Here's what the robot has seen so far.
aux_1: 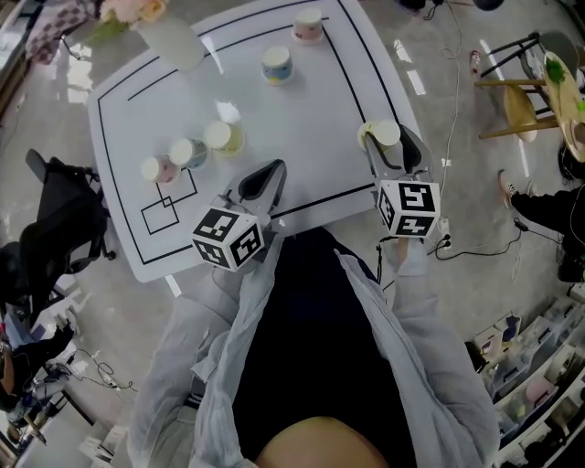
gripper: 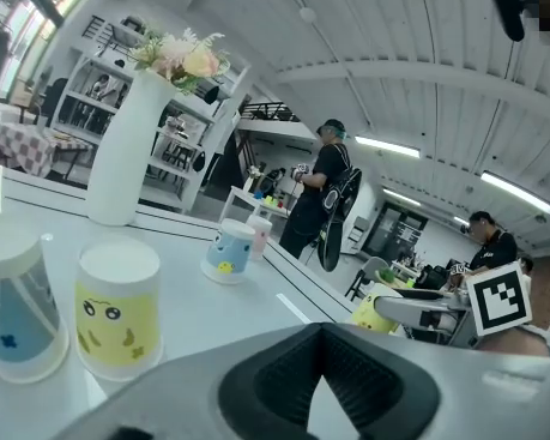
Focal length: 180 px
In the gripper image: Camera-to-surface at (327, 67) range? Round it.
7 ft

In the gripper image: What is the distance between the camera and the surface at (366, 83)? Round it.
7 ft

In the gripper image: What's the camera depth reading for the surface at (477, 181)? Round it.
7 ft

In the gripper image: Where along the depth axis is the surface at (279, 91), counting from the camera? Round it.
11 ft

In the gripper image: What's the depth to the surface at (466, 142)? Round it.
5 ft

